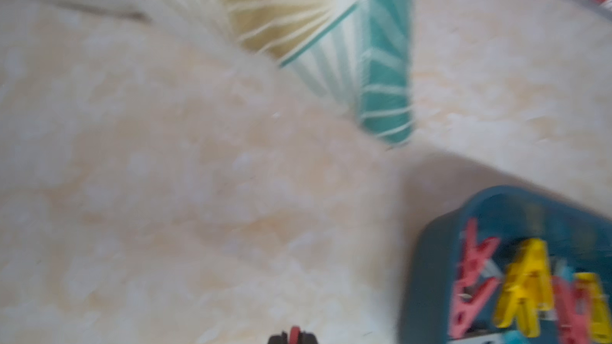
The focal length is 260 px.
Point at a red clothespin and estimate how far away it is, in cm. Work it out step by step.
Pixel: (572, 296)
Endpoints: (557, 316), (590, 312)
Size in pixels = sqrt((590 - 557)^2 + (316 - 312)^2) = 33 px
Real size: about 2.6 cm
Depth = focal length * real size / size in pixels = 260 * 2.6 / 33 = 20.5 cm
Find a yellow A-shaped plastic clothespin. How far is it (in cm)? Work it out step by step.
Pixel: (526, 296)
Endpoints: (518, 327), (544, 241)
Size in pixels = sqrt((544 - 518)^2 + (327 - 241)^2) = 90 px
Real size: about 7.4 cm
Depth = focal length * real size / size in pixels = 260 * 7.4 / 90 = 21.4 cm
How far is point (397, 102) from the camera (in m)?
0.139
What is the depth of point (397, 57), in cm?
13.2
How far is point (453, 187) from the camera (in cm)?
25.4
